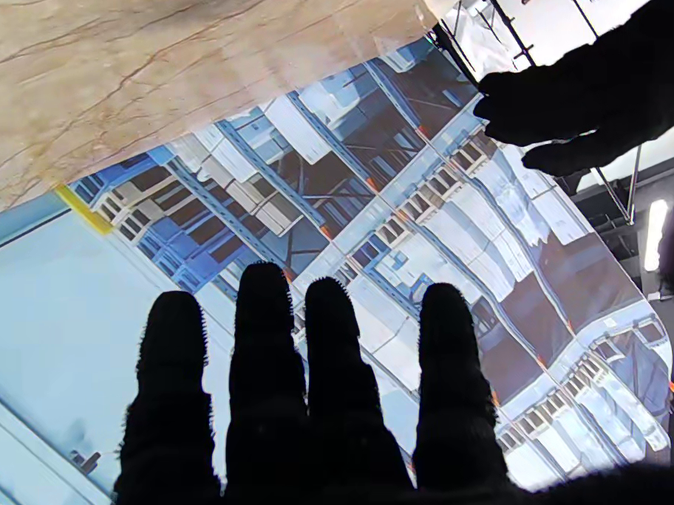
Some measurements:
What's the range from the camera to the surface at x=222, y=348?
It's roughly 44 cm from the lens.
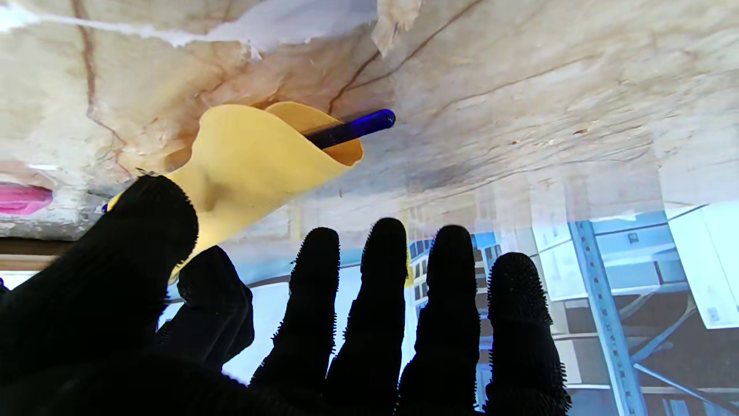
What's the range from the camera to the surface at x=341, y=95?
It's roughly 10 cm from the lens.
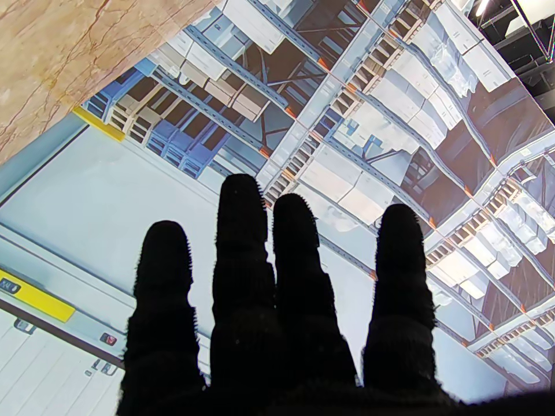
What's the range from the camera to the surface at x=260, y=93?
It's roughly 54 cm from the lens.
